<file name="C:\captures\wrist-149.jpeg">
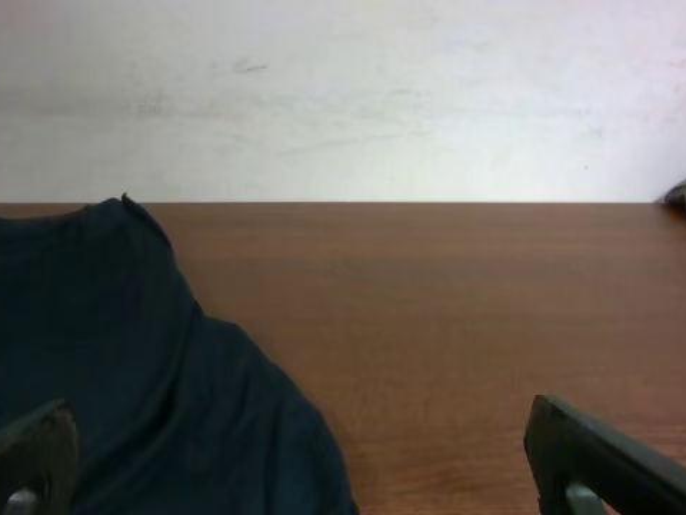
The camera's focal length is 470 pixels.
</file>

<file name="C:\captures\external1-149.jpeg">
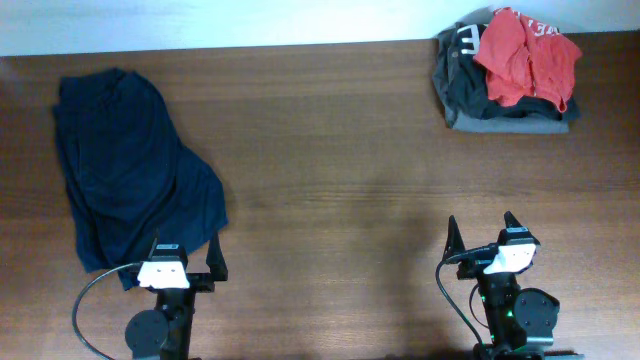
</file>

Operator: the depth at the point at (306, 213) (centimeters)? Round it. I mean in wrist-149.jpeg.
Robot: 60 centimeters.
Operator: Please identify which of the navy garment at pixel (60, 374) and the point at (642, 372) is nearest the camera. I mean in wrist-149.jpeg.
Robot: The navy garment at pixel (60, 374).
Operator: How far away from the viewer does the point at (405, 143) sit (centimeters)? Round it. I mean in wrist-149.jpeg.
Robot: 61 centimeters.
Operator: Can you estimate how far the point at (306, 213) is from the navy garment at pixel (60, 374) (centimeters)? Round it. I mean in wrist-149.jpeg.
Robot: 36 centimeters.
